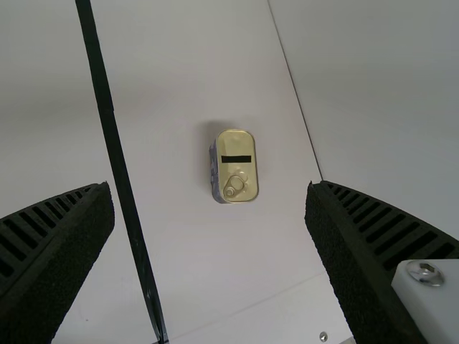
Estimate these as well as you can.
Teleop here, how wide is the tin at (238, 168) so I can set the jaws?
approximately 6.4 cm

Please report the distance between the lens and the tin at (238, 168).
approximately 38.2 cm

Whats the length of the tin at (238, 168)
approximately 10.0 cm

